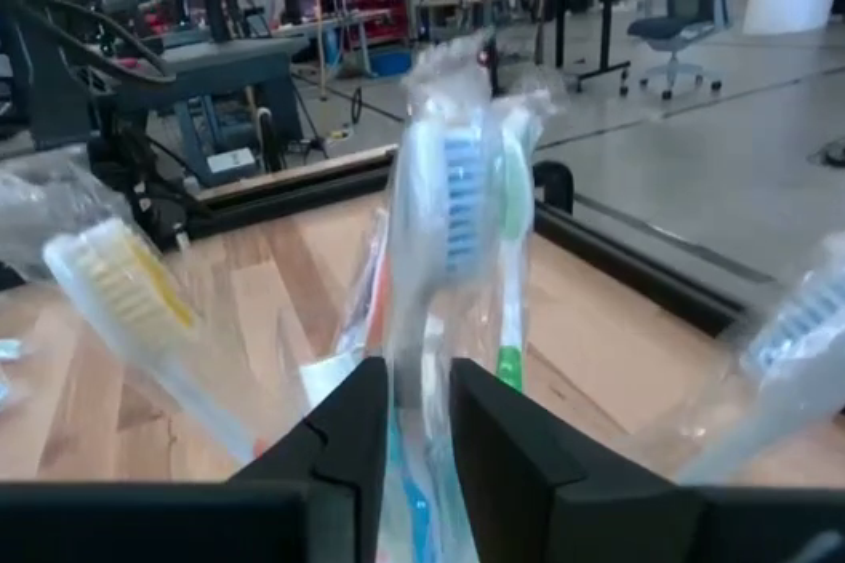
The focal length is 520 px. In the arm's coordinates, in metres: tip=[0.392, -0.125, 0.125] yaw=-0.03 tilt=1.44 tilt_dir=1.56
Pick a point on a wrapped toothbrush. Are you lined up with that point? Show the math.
Wrapped toothbrush: at (452, 178)
Spot straight below the gripper: (418, 377)
Error right in the image ≈ 0.011 m
Error up in the image ≈ 0.004 m
Image right, in the arm's axes = (cos(yaw), sin(yaw)) = (cos(-0.03), sin(-0.03)) = (1.000, -0.030)
Image up, in the arm's axes = (-sin(yaw), cos(yaw)) = (0.030, 1.000)
Move = error right × image right + error up × image up = 0.011 × (1.000, -0.030) + 0.004 × (0.030, 1.000) = (0.011, 0.004) m
Goal = tip + move = (0.392, -0.125) + (0.011, 0.004) = (0.403, -0.121) m
Length of the move = √(0.011² + 0.004²) = 0.012 m
Lined up (within 0.02 m)? 0.012 < 0.02, so yes
